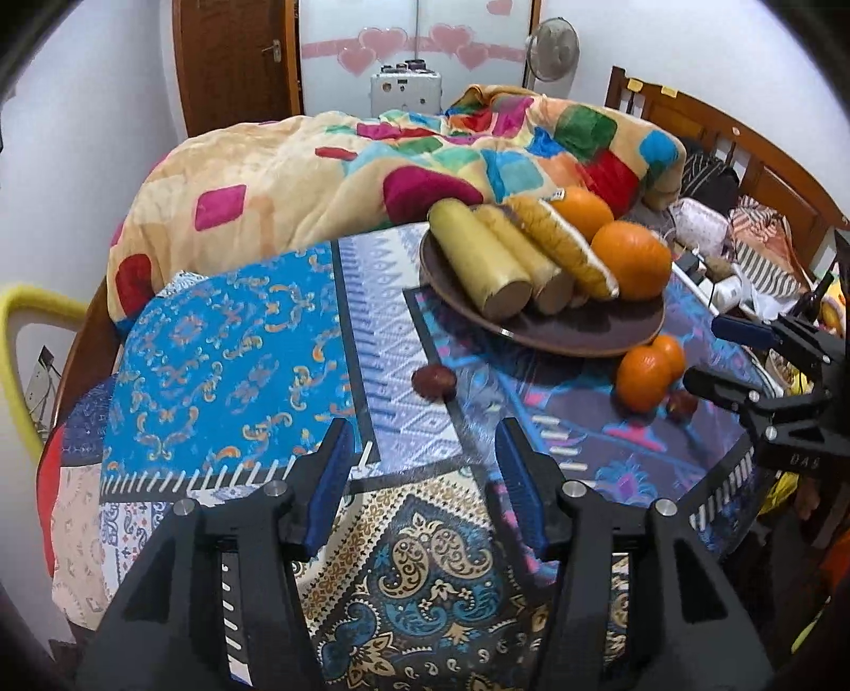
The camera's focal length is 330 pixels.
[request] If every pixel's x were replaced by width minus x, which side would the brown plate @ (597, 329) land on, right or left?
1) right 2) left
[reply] 2) left
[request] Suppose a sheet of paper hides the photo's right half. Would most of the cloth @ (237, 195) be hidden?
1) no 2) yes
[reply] 1) no
